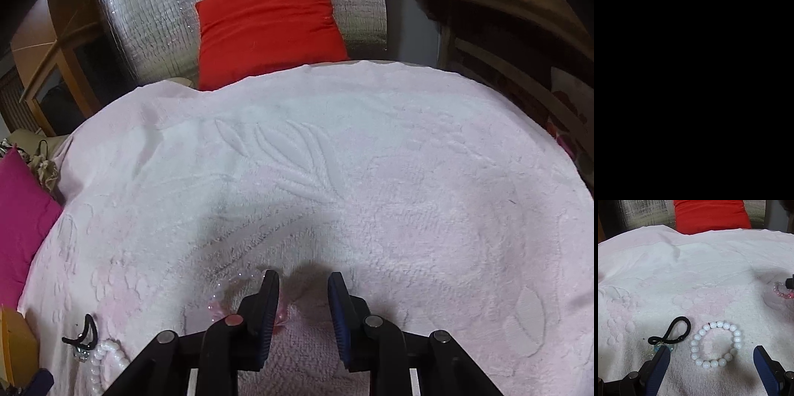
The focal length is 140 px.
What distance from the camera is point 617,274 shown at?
16.44 inches

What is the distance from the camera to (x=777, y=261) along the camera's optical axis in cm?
28.8

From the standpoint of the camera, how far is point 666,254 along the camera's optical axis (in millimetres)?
394

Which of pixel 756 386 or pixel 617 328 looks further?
pixel 617 328

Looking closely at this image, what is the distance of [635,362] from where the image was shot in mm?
170

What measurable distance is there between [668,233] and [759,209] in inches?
27.60

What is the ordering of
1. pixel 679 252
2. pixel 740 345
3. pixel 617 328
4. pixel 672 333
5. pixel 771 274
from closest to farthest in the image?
pixel 740 345, pixel 672 333, pixel 617 328, pixel 771 274, pixel 679 252

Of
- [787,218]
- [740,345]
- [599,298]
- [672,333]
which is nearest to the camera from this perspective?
[740,345]

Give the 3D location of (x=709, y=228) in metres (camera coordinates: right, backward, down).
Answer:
(0.062, -0.627, -0.350)

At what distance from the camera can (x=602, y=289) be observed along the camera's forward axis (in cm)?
33.3

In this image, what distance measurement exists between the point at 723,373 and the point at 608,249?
23.20 inches

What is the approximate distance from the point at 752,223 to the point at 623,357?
1033mm

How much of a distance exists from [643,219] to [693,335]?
0.950 metres

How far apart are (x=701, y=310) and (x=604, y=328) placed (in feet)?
0.633

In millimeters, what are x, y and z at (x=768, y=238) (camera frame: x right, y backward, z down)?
(259, -427, -230)

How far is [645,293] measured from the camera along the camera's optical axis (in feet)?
0.892

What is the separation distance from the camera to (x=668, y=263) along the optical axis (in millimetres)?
356

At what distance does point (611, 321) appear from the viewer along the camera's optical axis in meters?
0.234

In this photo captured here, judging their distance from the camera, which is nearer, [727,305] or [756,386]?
[756,386]

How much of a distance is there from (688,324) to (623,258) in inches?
16.05

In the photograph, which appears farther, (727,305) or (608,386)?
(727,305)

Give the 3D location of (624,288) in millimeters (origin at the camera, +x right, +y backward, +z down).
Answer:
(-180, -314, -27)

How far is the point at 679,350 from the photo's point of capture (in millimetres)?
175
